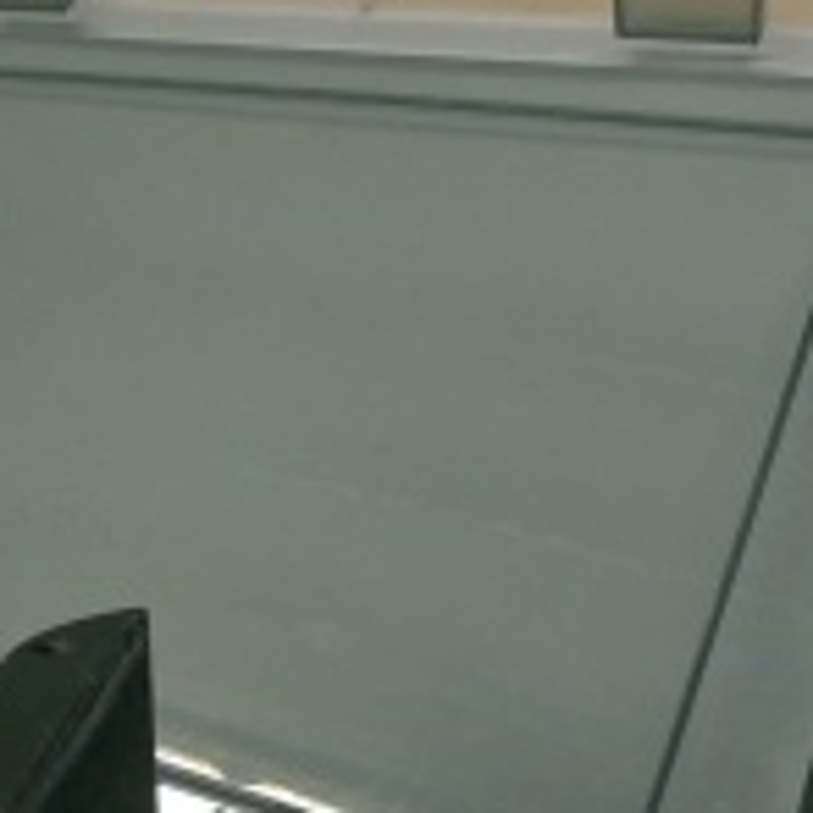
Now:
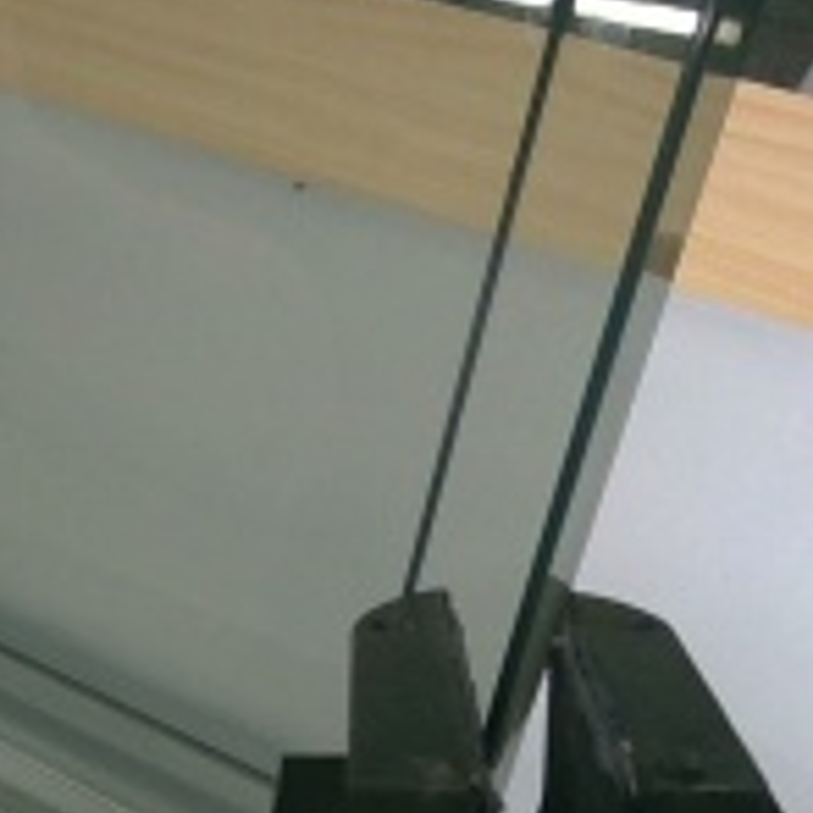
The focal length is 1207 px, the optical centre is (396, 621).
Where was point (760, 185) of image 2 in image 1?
out of view
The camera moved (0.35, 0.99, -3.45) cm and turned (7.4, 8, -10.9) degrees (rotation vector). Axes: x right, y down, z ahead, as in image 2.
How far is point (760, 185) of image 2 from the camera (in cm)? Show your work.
Same point in image 1: out of view, so can't triangulate
Depth by eye ≈ 26.7 cm
